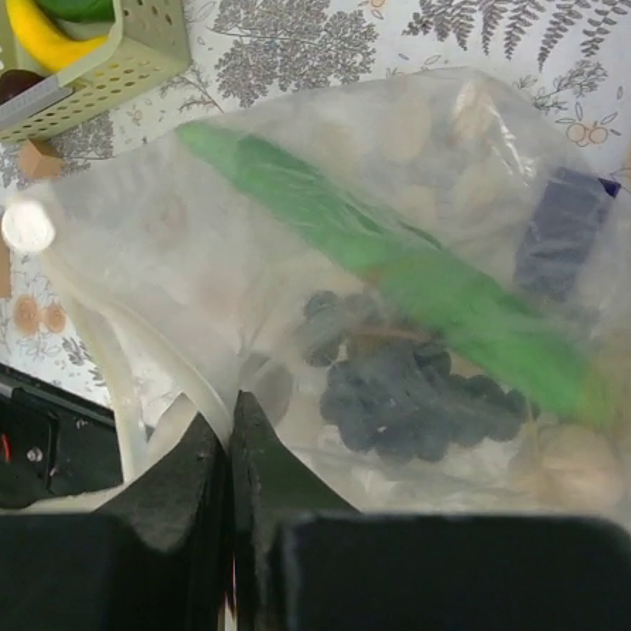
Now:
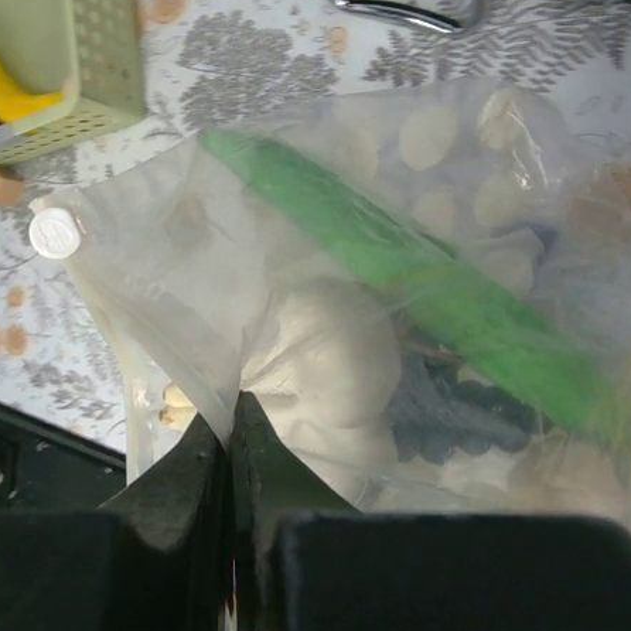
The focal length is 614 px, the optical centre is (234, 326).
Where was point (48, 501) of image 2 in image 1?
[87, 478]
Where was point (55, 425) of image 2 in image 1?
[94, 402]
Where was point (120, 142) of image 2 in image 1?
[156, 113]
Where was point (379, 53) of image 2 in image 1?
[422, 4]
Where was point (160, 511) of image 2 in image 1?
on the gripper
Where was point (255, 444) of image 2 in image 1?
on the gripper
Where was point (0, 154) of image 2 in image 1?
[38, 130]
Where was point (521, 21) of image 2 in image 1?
out of view
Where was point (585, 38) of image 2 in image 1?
out of view
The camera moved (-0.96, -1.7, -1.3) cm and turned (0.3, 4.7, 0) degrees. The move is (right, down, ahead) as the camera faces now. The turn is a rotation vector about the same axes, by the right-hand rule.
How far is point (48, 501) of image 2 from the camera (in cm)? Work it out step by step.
Same point in image 1: (87, 478)
Lens distortion: small
Corrected for the turn = (87, 478) rotated by (-0.3, -4.7, 0) degrees = (32, 485)
Parallax in x = 32 - 48 = -16 px
Pixels from centre = 32 - 234 = -202 px
Depth = (focal length * move right - pixels from centre * move ahead) / parallax = (614 * (-0.96) - (-202) * (-1.3)) / (-16) = (-589.44 - 262.6) / (-16) = -852.04 / (-16) = 53.3 cm
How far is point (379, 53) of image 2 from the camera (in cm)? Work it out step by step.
Same point in image 1: (422, 4)
Lens distortion: small
Corrected for the turn = (422, 4) rotated by (-0.3, -4.7, 0) degrees = (368, 15)
Parallax in y = 15 - 53 = -38 px
Pixels from centre = 15 - 326 = -311 px
Depth = (focal length * move down - pixels from centre * move ahead) / parallax = (614 * (-1.7) - (-311) * (-1.3)) / (-38) = (-1043.8 - 404.3) / (-38) = -1448.1 / (-38) = 38.1 cm
